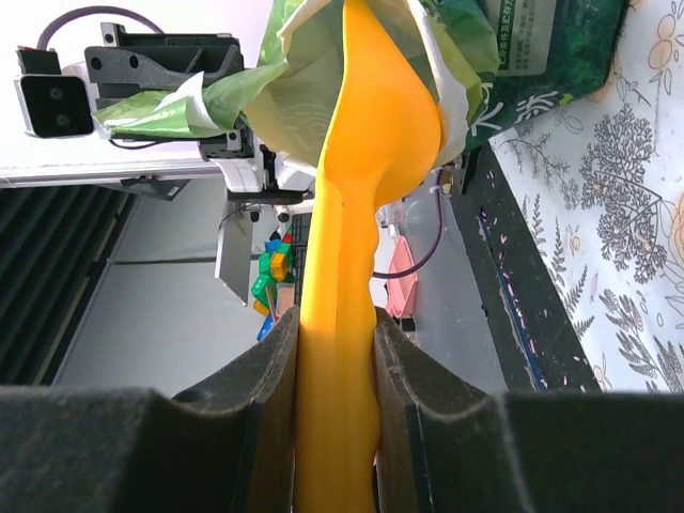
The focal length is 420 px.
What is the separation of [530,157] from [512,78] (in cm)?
9.4

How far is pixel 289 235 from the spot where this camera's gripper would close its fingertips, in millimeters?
3035

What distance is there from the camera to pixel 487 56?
203mm

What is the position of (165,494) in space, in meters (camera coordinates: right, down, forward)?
(-0.017, 0.022, 0.039)

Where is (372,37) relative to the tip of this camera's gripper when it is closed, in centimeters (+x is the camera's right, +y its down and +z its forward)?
(1.4, -11.2, 2.4)

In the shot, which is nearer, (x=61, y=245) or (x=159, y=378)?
(x=159, y=378)

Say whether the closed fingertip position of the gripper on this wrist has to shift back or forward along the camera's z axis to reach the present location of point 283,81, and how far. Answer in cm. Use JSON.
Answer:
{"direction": "forward", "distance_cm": 6.1}

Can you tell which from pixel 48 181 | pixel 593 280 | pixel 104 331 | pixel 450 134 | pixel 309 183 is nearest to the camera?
pixel 450 134

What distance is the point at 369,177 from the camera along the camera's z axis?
15.0 centimetres

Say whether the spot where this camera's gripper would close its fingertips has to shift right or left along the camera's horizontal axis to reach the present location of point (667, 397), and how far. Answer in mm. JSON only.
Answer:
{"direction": "right", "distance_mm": 28}

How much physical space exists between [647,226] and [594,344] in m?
0.074

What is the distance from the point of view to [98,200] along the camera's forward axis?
3.690 metres

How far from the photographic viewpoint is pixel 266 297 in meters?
2.833

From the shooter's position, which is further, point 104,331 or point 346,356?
point 104,331

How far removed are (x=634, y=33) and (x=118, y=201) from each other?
429.5 cm

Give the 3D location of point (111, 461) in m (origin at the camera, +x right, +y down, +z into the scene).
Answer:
(-0.017, 0.015, 0.031)

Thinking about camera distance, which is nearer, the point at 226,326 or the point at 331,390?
the point at 331,390

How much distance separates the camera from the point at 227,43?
0.287 m

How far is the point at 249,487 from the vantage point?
63mm

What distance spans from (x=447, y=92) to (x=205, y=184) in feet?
13.682

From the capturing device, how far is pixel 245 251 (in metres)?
1.084

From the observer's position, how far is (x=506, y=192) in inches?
13.85

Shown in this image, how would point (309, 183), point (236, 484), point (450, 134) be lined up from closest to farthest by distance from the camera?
point (236, 484) → point (450, 134) → point (309, 183)

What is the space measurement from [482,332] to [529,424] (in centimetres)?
41.0

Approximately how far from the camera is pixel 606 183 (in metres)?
0.212

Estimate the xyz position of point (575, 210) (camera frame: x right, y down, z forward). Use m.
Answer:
(0.135, -0.030, 0.241)

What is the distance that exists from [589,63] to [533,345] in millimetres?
195
